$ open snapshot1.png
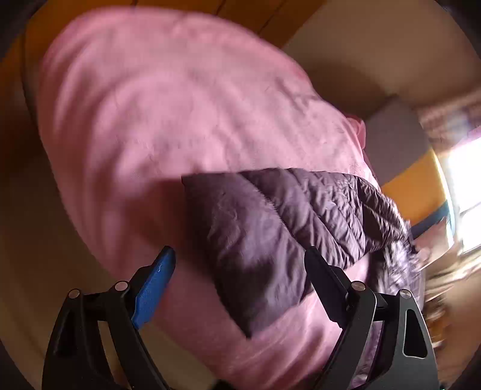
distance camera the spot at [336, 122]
39.3 cm
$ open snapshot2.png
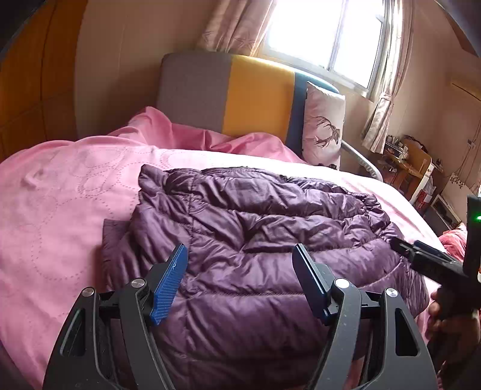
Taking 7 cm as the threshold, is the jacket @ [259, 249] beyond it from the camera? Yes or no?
Yes
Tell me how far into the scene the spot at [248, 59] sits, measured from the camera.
80.4 cm
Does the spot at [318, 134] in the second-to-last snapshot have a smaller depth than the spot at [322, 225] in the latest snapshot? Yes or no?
No
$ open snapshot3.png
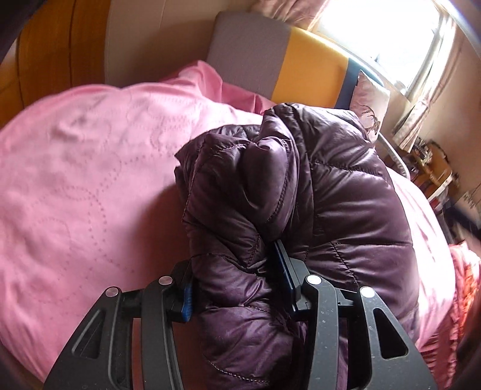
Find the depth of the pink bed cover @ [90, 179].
18.2 cm
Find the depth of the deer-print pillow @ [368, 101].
78.5 cm
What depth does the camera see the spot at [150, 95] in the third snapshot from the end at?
15.1 cm
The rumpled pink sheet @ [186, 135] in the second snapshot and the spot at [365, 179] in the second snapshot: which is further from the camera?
The rumpled pink sheet @ [186, 135] in the second snapshot
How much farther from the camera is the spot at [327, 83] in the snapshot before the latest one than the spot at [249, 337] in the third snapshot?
90.5 cm
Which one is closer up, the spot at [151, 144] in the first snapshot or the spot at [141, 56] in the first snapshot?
The spot at [151, 144] in the first snapshot
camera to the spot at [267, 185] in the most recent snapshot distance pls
9.9 cm
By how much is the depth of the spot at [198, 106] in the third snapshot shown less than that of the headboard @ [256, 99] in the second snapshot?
56.0 cm
